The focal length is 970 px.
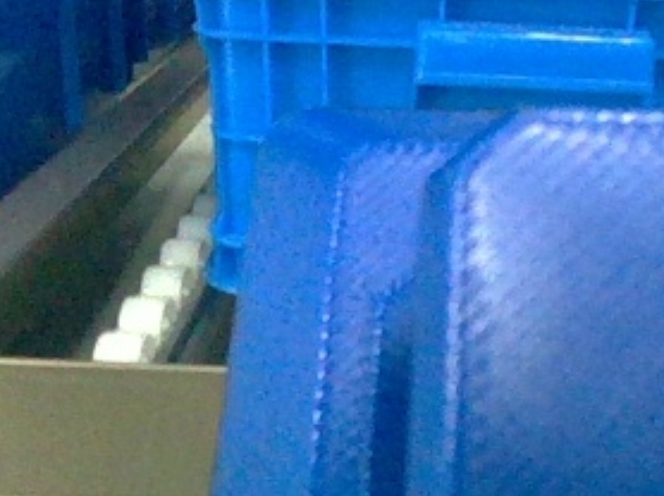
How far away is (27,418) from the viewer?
419mm

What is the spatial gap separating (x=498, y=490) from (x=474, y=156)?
2.5 centimetres

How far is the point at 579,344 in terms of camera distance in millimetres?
65

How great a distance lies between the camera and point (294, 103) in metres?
0.442

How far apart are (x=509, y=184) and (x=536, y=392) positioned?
0.62 inches

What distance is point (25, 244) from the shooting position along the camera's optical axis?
1.685 feet

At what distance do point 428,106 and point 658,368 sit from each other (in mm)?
372

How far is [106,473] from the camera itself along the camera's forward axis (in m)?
0.429

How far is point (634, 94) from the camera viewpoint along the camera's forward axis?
1.362ft

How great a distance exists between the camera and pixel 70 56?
70.1cm

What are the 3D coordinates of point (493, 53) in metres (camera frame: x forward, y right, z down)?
(0.403, 0.068, -0.083)

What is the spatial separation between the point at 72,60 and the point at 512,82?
0.395 meters

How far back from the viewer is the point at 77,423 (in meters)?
0.418

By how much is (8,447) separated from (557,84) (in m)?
0.276

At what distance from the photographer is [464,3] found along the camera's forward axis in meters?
0.406

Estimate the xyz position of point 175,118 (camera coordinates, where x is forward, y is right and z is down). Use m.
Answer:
(0.764, -0.118, -0.101)

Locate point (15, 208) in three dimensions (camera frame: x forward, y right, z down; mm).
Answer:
(555, -170, -22)
